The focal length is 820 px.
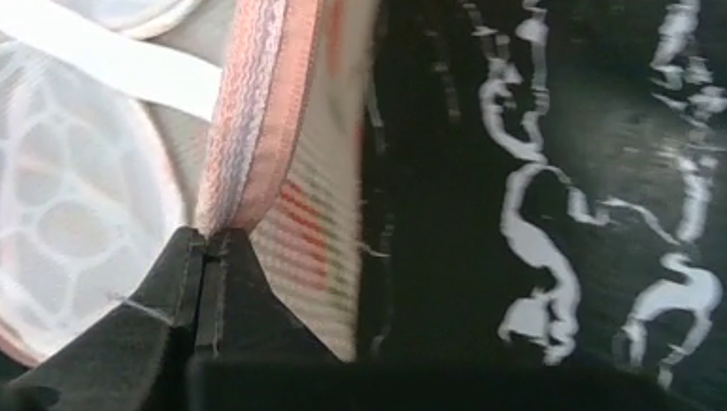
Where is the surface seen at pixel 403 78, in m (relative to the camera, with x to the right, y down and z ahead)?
(0.013, -0.044, 0.282)

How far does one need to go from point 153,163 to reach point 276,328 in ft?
0.776

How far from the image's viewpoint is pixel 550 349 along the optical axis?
0.953ft

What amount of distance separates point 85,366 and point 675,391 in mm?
236

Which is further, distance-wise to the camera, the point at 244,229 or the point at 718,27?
the point at 718,27

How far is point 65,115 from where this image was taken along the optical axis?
0.339 metres

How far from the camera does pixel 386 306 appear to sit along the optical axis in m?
0.314

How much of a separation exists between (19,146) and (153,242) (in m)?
0.087

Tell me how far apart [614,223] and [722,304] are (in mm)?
38

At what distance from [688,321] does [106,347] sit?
22.2cm

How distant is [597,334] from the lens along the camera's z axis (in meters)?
0.282

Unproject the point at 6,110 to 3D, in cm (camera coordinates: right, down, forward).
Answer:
(-16.3, -4.3, 35.3)

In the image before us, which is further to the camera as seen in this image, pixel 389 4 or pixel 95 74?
pixel 95 74

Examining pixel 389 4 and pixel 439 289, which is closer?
pixel 389 4

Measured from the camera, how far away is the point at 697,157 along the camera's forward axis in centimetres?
25.1

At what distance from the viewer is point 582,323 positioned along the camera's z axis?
0.927 feet

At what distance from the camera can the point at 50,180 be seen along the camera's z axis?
35.8cm

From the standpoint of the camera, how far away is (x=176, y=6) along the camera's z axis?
29.3cm

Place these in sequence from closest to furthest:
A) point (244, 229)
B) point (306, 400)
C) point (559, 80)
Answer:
1. point (306, 400)
2. point (244, 229)
3. point (559, 80)

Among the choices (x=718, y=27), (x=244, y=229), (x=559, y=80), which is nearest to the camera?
(x=244, y=229)

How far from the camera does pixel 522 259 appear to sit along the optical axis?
28.4 cm

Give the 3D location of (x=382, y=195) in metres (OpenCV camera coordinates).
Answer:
(0.006, -0.004, 0.299)

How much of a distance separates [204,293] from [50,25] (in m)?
0.243
